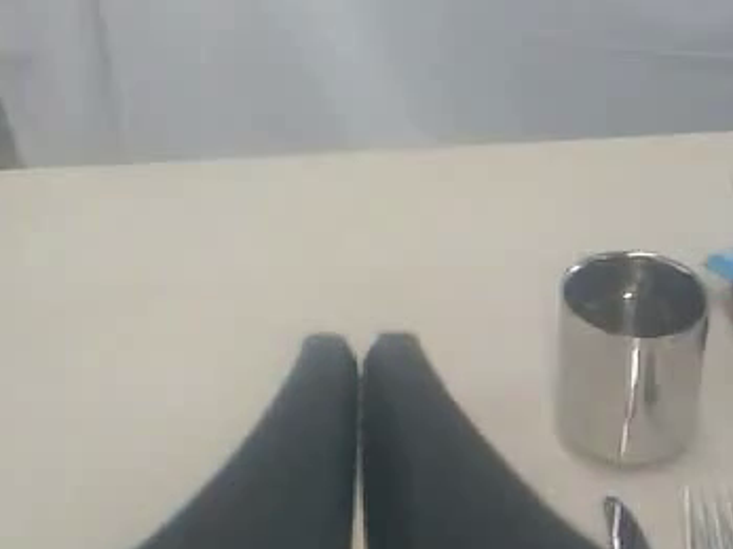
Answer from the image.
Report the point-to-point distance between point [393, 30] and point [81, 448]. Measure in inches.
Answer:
Roughly 26.7 in.
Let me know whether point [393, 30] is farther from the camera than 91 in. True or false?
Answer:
False.
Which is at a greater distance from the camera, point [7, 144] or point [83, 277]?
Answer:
Point [7, 144].
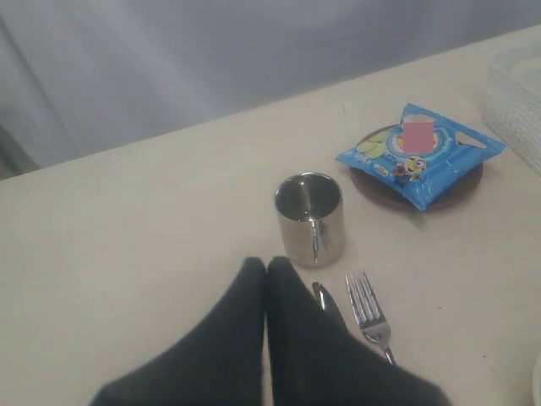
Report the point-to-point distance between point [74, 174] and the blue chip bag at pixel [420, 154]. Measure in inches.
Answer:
Roughly 19.9 in.
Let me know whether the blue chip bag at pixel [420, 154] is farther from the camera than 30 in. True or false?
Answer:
False.
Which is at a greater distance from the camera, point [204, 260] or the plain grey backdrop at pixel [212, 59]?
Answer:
The plain grey backdrop at pixel [212, 59].
